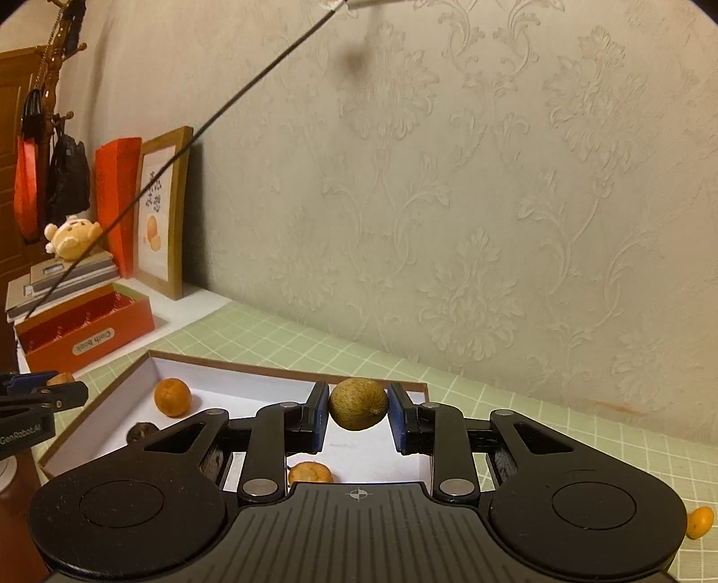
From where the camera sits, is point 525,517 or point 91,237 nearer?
point 525,517

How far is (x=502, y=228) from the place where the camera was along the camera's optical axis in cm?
34.7

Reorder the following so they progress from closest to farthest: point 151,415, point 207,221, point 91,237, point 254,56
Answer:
point 151,415
point 254,56
point 207,221
point 91,237

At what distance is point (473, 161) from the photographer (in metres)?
0.337

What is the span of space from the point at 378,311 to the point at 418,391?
170mm

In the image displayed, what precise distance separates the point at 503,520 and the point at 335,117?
0.469m

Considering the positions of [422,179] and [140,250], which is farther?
[140,250]

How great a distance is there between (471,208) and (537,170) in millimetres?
91

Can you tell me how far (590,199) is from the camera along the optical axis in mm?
280

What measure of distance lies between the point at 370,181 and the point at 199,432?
1.286 ft

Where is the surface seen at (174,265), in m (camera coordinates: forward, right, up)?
(0.590, -0.364, 0.089)

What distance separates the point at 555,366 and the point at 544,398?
48 millimetres

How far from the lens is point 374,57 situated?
1.123ft

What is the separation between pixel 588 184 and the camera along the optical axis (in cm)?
27.7

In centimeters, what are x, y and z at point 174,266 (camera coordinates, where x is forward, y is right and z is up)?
(59.1, -36.5, 8.6)

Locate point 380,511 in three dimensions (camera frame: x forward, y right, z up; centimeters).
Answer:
(5.2, 0.4, -3.6)

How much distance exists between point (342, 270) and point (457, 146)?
0.236m

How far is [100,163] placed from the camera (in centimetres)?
65.6

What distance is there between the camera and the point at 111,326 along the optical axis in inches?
16.25

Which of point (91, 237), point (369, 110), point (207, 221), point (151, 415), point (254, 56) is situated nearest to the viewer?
point (151, 415)

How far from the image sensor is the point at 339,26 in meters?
0.343

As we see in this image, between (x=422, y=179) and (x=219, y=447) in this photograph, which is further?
(x=422, y=179)

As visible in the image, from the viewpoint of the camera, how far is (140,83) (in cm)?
63.3
